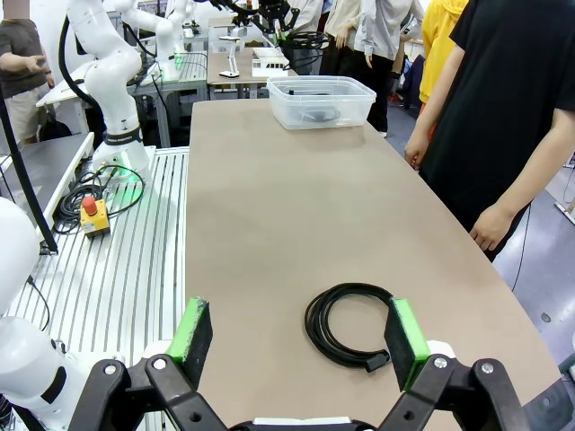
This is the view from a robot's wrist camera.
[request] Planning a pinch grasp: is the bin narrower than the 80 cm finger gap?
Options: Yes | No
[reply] Yes
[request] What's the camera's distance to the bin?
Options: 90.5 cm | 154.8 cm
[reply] 90.5 cm
